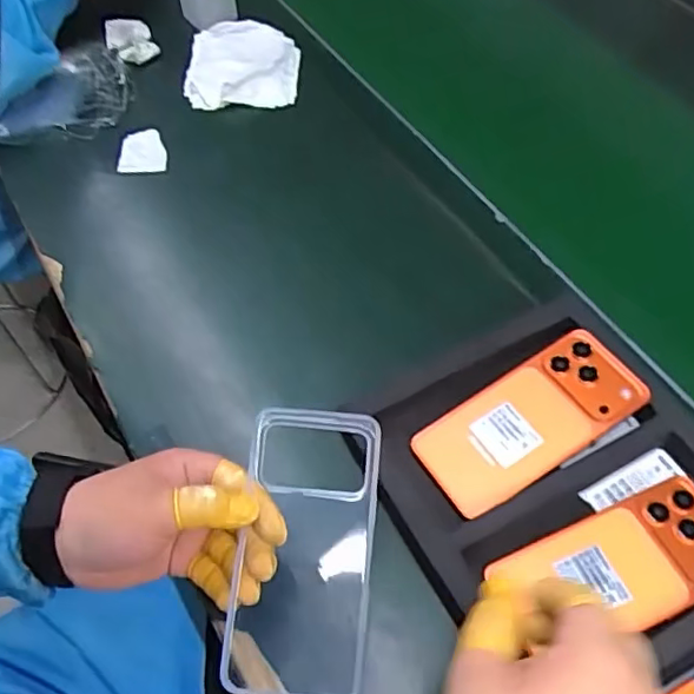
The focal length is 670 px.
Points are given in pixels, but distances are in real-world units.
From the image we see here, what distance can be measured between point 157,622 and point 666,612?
39.8 cm

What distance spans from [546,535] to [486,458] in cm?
6.6

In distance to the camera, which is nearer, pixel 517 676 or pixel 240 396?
pixel 517 676

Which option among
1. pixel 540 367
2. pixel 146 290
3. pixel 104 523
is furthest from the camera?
pixel 146 290

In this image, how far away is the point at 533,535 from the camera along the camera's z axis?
0.447 metres

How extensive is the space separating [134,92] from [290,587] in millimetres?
570

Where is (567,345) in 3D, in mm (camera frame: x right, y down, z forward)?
(167, 0, 518)

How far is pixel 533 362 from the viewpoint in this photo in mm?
515

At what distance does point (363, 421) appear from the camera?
422mm

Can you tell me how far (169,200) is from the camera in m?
0.692

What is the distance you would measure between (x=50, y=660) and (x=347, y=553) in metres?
0.255

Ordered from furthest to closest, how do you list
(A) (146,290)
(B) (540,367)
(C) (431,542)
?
(A) (146,290) > (B) (540,367) > (C) (431,542)

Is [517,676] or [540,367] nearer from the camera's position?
[517,676]

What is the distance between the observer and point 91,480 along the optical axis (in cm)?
40.4

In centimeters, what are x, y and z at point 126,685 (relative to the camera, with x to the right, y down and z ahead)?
(-17.0, 26.2, 49.9)

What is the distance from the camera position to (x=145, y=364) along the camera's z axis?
0.573 m

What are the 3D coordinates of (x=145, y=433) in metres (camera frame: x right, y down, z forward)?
(-0.162, 0.069, 0.533)

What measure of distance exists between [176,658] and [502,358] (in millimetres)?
359

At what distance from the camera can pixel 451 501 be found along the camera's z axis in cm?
46.0

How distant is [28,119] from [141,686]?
583 mm

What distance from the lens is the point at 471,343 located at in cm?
53.3

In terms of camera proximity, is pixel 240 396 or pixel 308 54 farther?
pixel 308 54

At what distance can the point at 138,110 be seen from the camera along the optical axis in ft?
2.436
